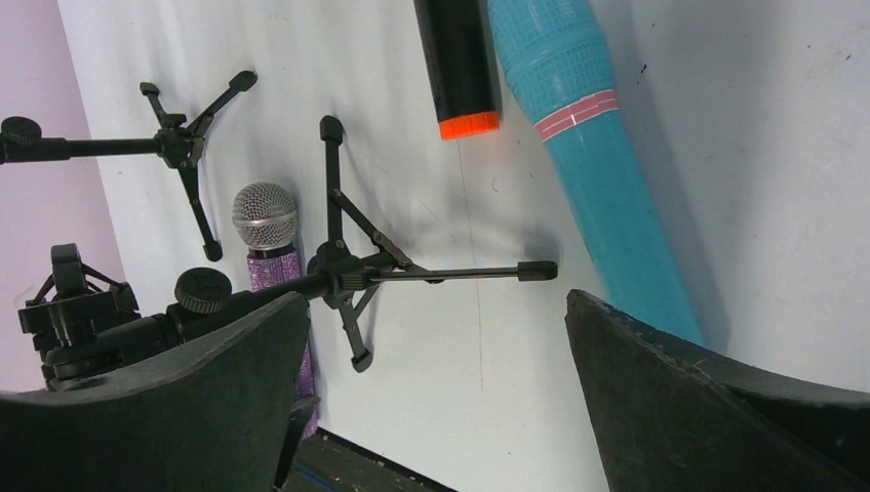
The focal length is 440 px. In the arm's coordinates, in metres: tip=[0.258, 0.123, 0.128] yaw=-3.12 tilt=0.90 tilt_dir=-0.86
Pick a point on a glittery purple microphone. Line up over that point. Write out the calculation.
Glittery purple microphone: at (264, 205)
Going straight down, the gripper lands at: (571, 241)
Gap right in the image ≈ -0.234 m
Gap up in the image ≈ 0.003 m
Image right, in the arm's axes = (cos(yaw), sin(yaw)) = (cos(-3.12), sin(-3.12)) = (-1.000, -0.022)
Image up, in the arm's axes = (-sin(yaw), cos(yaw)) = (0.022, -1.000)
Move = gap right · image right + gap up · image up = -0.234 · (-1.000, -0.022) + 0.003 · (0.022, -1.000) = (0.234, 0.002) m
New position = tip + move = (0.258, 0.123) + (0.234, 0.002) = (0.492, 0.125) m
Distance to move = √(0.234² + 0.002²) = 0.234 m
Lined up before moving (within 0.02 m)? 0.234 ≥ 0.02, so no
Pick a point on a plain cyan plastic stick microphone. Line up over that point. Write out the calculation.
Plain cyan plastic stick microphone: at (551, 46)
Going straight down, the gripper lands at: (571, 241)
Gap right in the image ≈ 0.003 m
Gap up in the image ≈ 0.090 m
Image right, in the arm's axes = (cos(yaw), sin(yaw)) = (cos(-3.12), sin(-3.12)) = (-1.000, -0.022)
Image up, in the arm's axes = (-sin(yaw), cos(yaw)) = (0.022, -1.000)
Move = gap right · image right + gap up · image up = 0.003 · (-1.000, -0.022) + 0.090 · (0.022, -1.000) = (-0.001, -0.090) m
New position = tip + move = (0.258, 0.123) + (-0.001, -0.090) = (0.257, 0.033) m
Distance to move = √((-0.001)² + (-0.090)²) = 0.090 m
Lined up before moving (within 0.02 m)? 0.090 ≥ 0.02, so no
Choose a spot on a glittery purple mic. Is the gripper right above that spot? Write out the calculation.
Glittery purple mic: at (276, 271)
Going straight down, the gripper lands at: (571, 241)
Gap right in the image ≈ -0.233 m
Gap up in the image ≈ -0.051 m
Image right, in the arm's axes = (cos(yaw), sin(yaw)) = (cos(-3.12), sin(-3.12)) = (-1.000, -0.022)
Image up, in the arm's axes = (-sin(yaw), cos(yaw)) = (0.022, -1.000)
Move = gap right · image right + gap up · image up = -0.233 · (-1.000, -0.022) + (-0.051) · (0.022, -1.000) = (0.232, 0.056) m
New position = tip + move = (0.258, 0.123) + (0.232, 0.056) = (0.490, 0.179) m
Distance to move = √(0.232² + 0.056²) = 0.239 m
Lined up (within 0.02 m)? 0.239 ≥ 0.02, so no
